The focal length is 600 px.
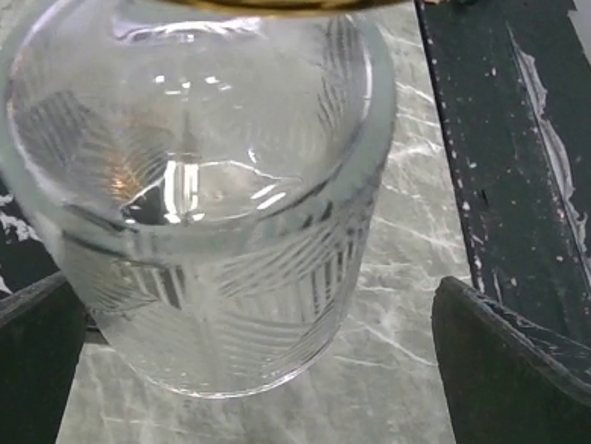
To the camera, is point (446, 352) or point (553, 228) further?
point (553, 228)

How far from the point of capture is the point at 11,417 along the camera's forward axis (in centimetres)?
10.8

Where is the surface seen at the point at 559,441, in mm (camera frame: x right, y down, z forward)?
(37, 30, 82)

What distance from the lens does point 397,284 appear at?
323 millimetres

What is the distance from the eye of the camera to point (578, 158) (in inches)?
14.79

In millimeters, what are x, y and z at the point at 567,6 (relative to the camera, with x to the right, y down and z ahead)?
(210, -166, 458)

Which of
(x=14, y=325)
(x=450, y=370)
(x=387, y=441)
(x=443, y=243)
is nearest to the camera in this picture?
(x=14, y=325)

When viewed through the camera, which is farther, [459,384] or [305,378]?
[305,378]

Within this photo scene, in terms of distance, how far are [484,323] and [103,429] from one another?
213 mm

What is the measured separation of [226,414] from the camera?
0.278 meters

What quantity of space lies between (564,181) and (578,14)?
171 mm

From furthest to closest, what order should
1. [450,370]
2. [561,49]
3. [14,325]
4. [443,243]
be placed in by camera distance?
[561,49], [443,243], [450,370], [14,325]

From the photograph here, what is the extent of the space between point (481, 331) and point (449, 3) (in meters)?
0.393

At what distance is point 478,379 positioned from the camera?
0.380ft

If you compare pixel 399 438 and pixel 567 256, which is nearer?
pixel 399 438

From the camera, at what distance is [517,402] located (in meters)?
0.096

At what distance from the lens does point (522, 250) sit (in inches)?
13.35

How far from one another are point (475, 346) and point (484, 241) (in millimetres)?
235

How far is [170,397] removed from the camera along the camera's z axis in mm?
280

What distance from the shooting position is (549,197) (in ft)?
1.184

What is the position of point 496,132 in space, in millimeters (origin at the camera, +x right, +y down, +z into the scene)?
(130, -58, 386)

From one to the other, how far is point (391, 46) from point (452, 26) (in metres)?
0.052

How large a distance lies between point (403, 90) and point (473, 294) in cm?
29.3
